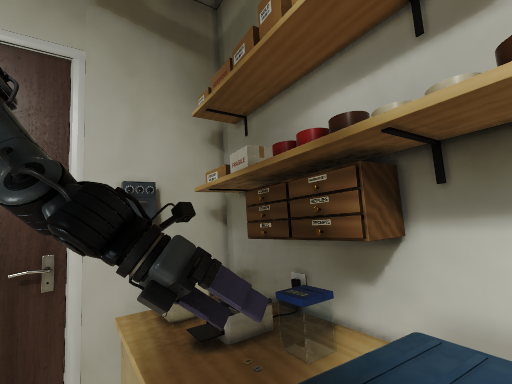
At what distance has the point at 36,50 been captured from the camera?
3.965ft

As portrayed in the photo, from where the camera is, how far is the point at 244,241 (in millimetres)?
1439

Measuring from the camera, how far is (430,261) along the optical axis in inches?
26.86

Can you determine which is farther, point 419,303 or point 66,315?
point 66,315

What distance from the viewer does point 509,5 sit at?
56.4cm

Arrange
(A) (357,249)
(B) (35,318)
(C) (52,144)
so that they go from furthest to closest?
(C) (52,144), (B) (35,318), (A) (357,249)

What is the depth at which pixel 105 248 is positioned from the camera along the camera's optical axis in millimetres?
297

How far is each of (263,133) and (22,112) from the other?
1060 millimetres

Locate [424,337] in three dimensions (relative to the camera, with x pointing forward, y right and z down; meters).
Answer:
(0.453, 0.286, 0.247)

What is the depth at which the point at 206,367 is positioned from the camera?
2.251 feet

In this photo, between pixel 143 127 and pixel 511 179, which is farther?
pixel 143 127

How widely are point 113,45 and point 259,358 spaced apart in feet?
5.152

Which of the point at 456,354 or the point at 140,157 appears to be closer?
the point at 456,354

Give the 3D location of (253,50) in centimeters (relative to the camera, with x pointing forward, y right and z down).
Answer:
(91.3, -0.9, -48.5)

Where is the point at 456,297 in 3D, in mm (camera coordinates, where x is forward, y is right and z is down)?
(635, 478, 251)

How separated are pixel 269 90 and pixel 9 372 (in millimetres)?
1532

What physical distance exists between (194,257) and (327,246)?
74.6 cm

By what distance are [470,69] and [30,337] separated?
5.626ft

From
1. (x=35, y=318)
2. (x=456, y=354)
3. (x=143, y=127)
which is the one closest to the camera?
(x=456, y=354)

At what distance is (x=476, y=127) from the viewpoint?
581mm

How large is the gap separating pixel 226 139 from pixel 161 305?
4.637 feet

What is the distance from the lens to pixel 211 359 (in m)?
0.726

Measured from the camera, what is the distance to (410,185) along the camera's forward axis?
72.6 cm
